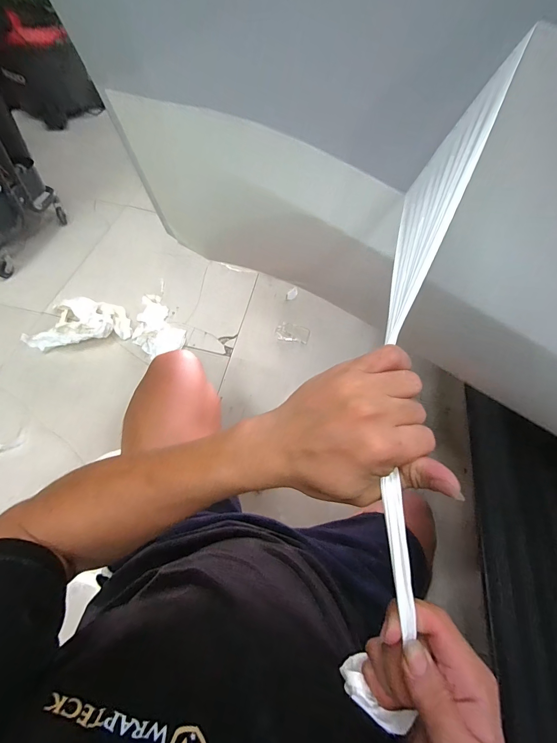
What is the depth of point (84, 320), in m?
1.006
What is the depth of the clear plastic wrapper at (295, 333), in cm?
114.9
